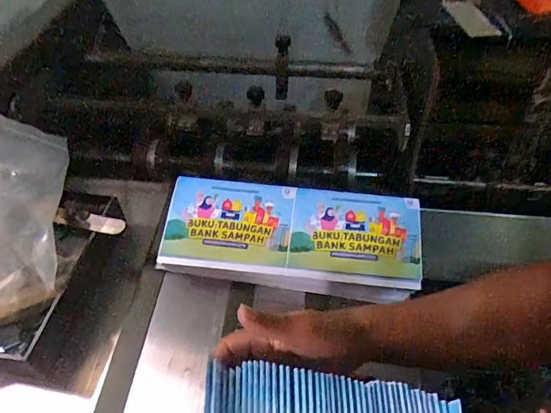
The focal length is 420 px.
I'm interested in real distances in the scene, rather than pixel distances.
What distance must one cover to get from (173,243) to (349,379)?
0.27 m

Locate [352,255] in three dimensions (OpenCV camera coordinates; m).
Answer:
(0.090, 0.059, 0.484)

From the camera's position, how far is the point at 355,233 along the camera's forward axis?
0.50 meters

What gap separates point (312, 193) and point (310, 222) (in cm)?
4.0

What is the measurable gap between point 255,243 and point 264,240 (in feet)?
0.03

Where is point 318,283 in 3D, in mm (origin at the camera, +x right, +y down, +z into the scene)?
(51, 92, 490)

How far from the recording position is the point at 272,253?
49.0 cm

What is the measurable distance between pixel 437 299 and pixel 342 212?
6.57 inches

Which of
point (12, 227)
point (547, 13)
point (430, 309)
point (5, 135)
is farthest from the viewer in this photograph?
point (547, 13)

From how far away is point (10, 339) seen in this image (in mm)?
456

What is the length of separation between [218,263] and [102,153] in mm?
324

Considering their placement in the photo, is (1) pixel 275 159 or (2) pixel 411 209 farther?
(1) pixel 275 159

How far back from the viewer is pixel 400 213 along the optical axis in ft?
1.67

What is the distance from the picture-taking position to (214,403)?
0.31 metres

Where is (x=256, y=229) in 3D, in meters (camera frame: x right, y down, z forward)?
(-0.022, 0.029, 0.508)

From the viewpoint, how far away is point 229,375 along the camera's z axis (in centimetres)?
32.3

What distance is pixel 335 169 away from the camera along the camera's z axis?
670 millimetres

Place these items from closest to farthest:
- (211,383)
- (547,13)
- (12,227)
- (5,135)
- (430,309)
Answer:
1. (211,383)
2. (430,309)
3. (12,227)
4. (5,135)
5. (547,13)

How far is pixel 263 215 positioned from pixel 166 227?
0.12 m

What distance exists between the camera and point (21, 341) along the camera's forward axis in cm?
45.8

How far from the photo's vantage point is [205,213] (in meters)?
0.52

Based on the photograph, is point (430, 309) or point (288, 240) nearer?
point (430, 309)
